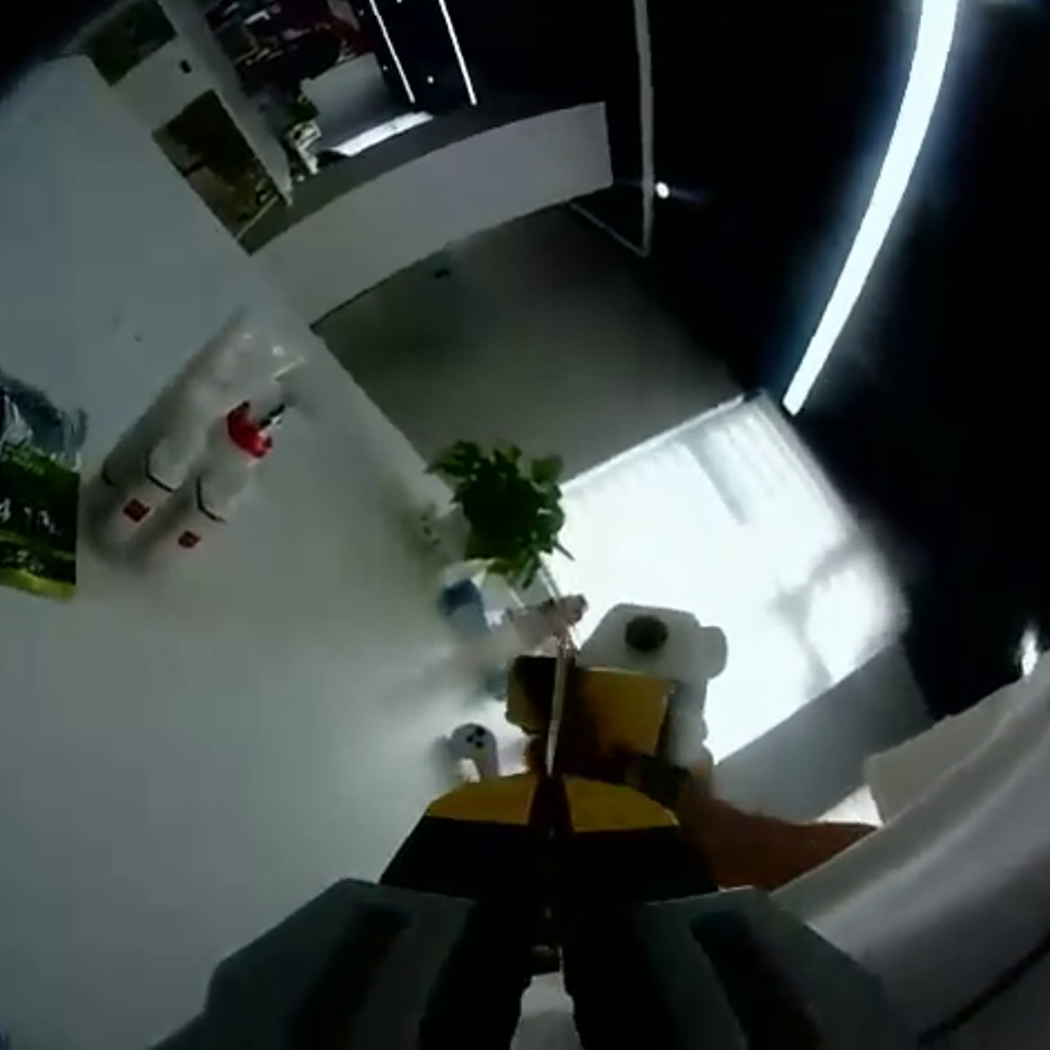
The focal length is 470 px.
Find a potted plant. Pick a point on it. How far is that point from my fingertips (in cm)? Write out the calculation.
Where the fingertips would meet: at (545, 746), depth ~ 12.4 cm
Potted plant: at (507, 493), depth ~ 107.7 cm
Forward = object depth - fingertip depth = 107.7 - 12.4 = 95.3 cm
Right of the fingertips ~ -10.8 cm
Down from the fingertips ~ -21.2 cm
Total distance = sqrt(forward**2 + right**2 + down**2) = sqrt(95.3**2 + (-10.8)**2 + (-21.2)**2) = 98.2 cm
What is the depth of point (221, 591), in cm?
32.6
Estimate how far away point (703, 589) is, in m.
2.450
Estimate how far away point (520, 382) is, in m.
2.716
